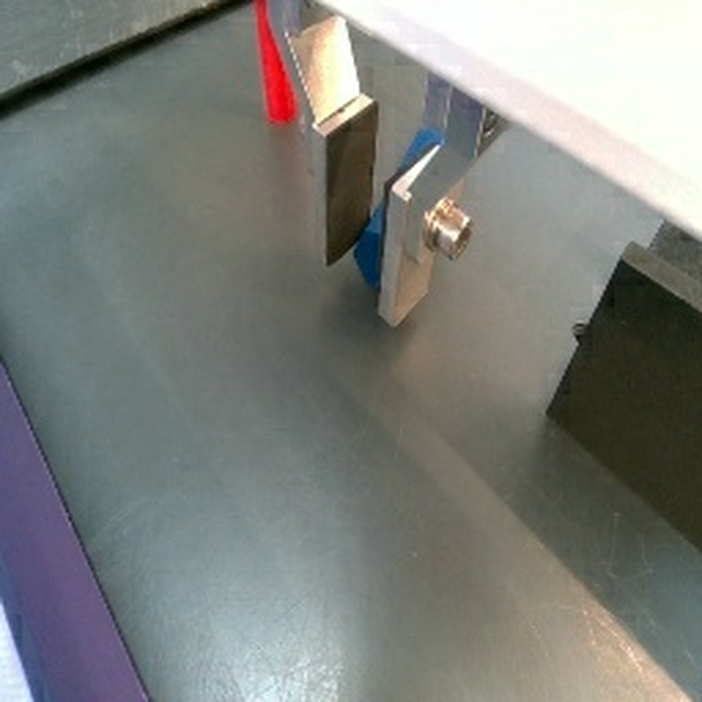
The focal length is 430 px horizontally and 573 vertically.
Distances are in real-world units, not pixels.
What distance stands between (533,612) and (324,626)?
0.171 ft

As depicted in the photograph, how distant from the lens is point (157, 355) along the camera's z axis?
147 mm

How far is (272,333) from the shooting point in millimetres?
151

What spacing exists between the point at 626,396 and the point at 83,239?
0.20 metres

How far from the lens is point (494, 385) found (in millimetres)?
139

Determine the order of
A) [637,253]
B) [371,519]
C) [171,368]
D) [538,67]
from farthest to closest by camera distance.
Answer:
[171,368] → [371,519] → [637,253] → [538,67]

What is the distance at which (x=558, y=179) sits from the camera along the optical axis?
0.19 m

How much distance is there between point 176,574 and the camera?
11.2cm

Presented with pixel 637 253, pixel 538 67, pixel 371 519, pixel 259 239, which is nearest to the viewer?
pixel 538 67

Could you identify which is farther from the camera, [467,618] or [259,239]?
[259,239]

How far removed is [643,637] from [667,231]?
102 millimetres

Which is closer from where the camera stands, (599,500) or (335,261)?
(599,500)

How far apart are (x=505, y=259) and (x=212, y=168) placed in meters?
0.13

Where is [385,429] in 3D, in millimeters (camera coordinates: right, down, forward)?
(13, 17, 132)

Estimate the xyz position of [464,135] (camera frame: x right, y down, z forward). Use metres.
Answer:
(0.028, -0.037, 0.098)

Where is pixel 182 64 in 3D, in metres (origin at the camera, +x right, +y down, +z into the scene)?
(-0.094, -0.128, 0.250)

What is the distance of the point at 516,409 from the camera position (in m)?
0.14

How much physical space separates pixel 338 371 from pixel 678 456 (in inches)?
3.70

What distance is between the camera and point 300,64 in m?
0.12

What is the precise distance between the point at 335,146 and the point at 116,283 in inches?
3.72

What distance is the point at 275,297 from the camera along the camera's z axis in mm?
159

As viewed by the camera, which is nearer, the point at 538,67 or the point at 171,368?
the point at 538,67

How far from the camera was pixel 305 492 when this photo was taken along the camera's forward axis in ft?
0.40
